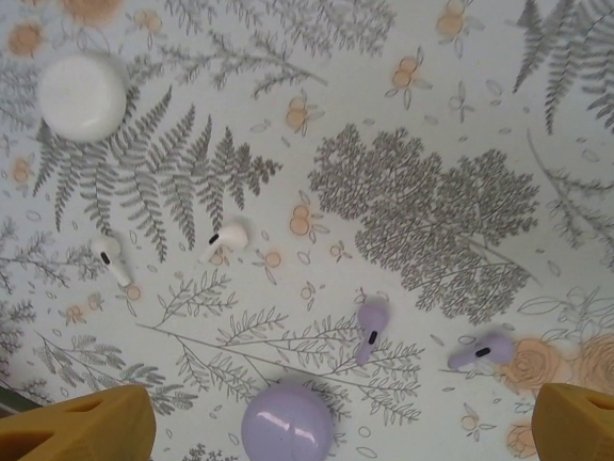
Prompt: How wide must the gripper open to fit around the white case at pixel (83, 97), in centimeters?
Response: 4.8 cm

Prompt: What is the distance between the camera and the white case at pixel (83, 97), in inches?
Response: Depth: 9.3 in.

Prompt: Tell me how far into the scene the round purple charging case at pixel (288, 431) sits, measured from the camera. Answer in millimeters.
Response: Close to 215 mm.

